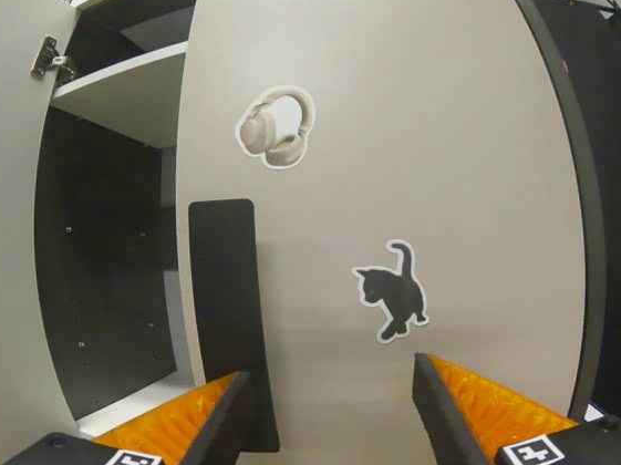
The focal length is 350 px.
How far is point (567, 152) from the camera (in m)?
0.19
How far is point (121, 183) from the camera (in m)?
0.46
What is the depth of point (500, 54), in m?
0.20
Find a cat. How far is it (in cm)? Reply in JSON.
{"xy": [392, 288], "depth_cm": 19.3}
